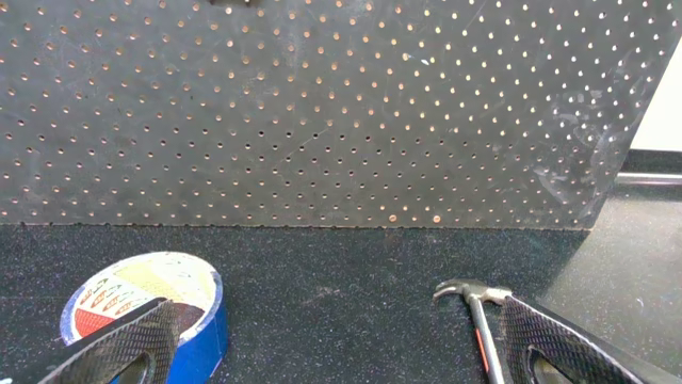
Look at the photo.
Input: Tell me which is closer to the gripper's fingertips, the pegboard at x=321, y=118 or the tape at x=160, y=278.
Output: the tape
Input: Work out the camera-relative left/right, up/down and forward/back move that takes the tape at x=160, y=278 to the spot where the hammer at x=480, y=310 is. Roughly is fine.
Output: 25 centimetres right / 3 centimetres down / 3 centimetres forward
